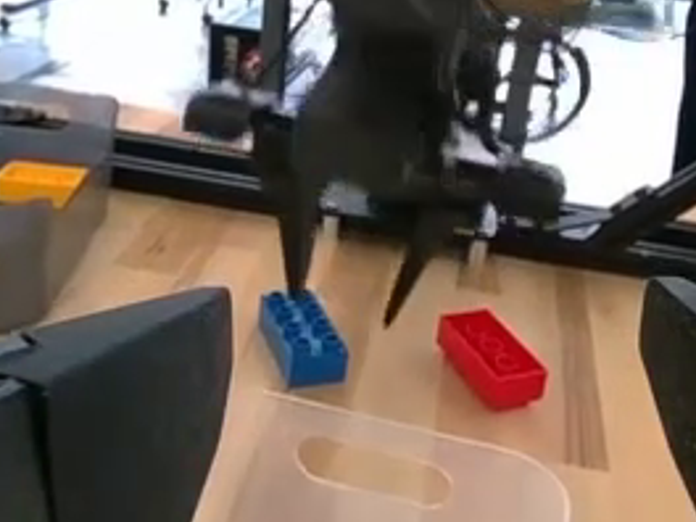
Looking through the camera, which side of the blue block seen at (304, 344) does the red block seen at (486, 351) not sit on, right or left?
[A] left
[B] right
-> A
Which way would you flick the red block seen at (486, 351), right or left from the camera's view, to shrink its gap to the blue block seen at (304, 344)?
[A] right
[B] left
-> B
